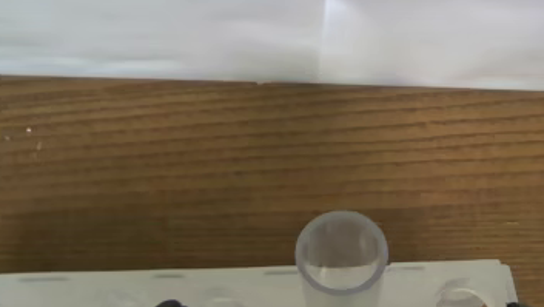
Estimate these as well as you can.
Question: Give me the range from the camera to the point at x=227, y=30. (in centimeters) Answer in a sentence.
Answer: The point at x=227, y=30 lies at roughly 26.9 cm from the camera.

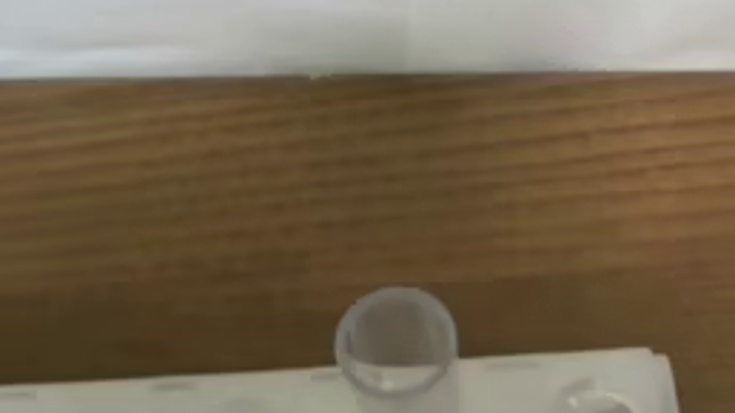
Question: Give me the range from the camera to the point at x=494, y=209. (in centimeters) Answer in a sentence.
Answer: The point at x=494, y=209 lies at roughly 29.5 cm from the camera.

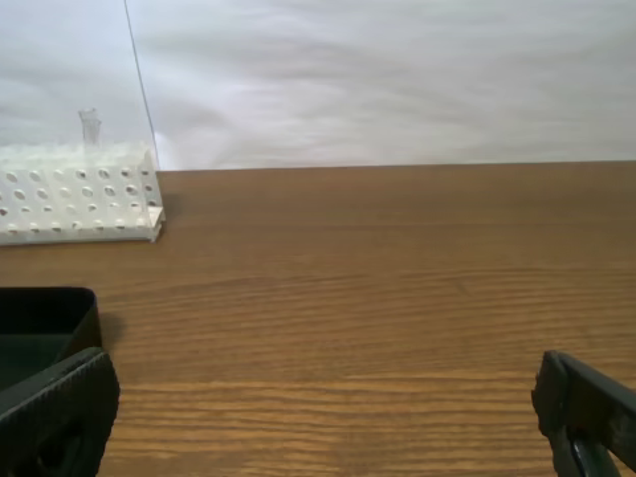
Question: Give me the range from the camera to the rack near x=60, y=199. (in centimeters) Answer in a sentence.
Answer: The rack near x=60, y=199 lies at roughly 45.1 cm from the camera.

